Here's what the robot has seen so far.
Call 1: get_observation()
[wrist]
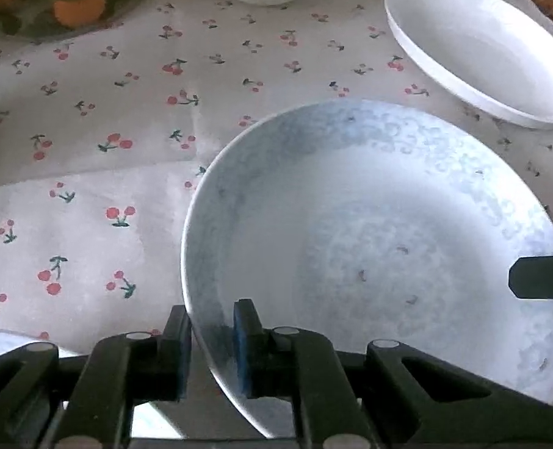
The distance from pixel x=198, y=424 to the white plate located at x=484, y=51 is 34.5 cm.
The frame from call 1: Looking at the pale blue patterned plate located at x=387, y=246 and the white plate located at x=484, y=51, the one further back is the white plate.
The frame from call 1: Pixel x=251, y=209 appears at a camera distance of 19.7 cm.
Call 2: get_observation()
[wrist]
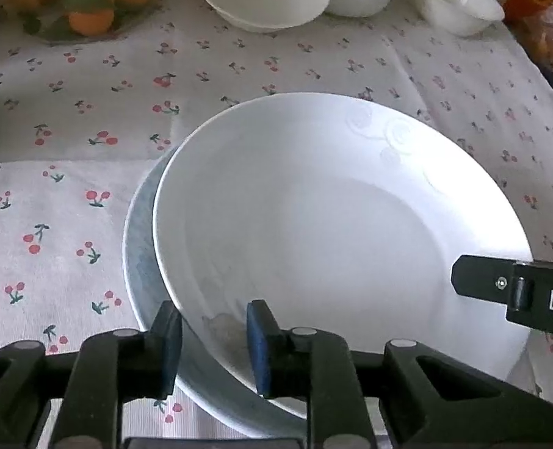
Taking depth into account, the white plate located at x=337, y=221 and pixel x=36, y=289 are 15.1 cm apart.
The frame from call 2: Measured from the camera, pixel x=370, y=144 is 22.8 cm away.
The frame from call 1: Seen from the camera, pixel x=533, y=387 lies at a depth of 15.8 cm.
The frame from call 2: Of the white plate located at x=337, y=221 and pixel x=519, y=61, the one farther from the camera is pixel x=519, y=61.
